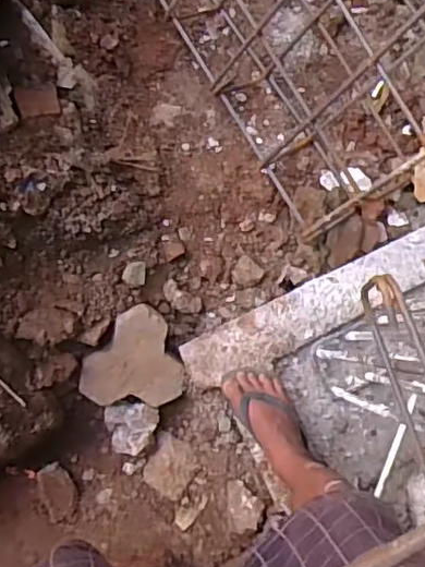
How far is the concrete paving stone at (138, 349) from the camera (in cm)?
117.5
